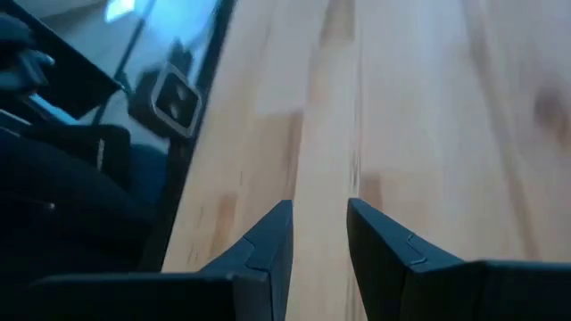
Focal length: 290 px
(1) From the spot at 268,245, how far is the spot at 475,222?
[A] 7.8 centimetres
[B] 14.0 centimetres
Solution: B
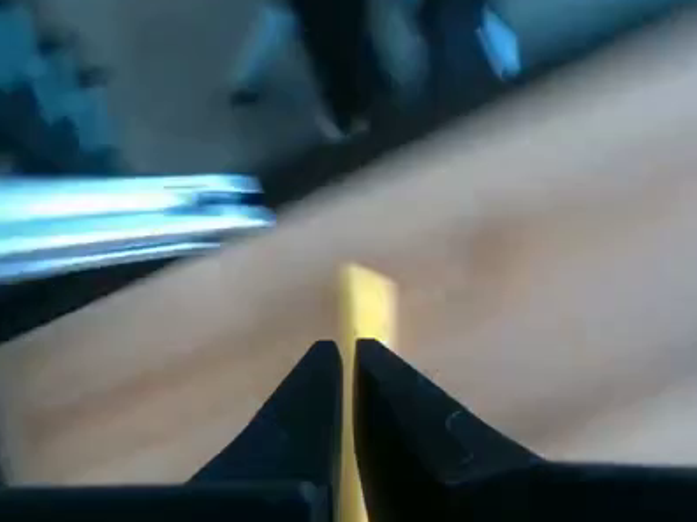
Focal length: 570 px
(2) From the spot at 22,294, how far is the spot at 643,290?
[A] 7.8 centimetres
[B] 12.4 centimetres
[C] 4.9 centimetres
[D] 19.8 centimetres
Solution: D
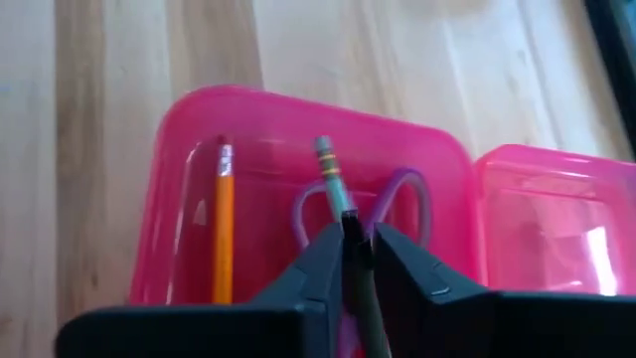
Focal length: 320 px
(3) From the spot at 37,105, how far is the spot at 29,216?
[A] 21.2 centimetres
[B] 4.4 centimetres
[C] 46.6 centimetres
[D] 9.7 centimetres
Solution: B
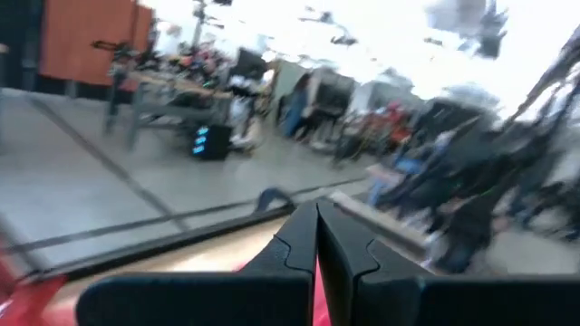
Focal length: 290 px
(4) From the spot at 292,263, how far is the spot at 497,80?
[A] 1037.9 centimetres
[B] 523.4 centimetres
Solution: B
